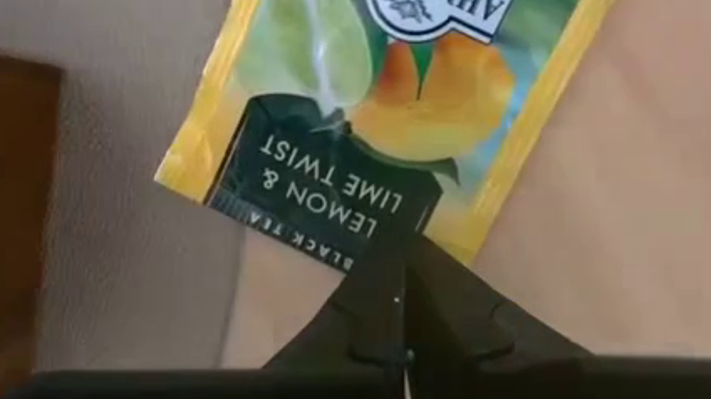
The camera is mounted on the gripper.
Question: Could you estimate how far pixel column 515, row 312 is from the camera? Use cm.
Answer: The depth is 7.4 centimeters.

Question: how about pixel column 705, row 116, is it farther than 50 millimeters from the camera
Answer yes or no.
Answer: yes

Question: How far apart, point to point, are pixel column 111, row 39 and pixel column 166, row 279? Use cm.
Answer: 5.0 centimeters

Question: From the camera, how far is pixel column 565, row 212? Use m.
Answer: It's 0.097 meters away.

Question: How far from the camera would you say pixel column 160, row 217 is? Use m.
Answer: Close to 0.111 meters.

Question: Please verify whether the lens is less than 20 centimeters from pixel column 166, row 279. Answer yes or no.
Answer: yes

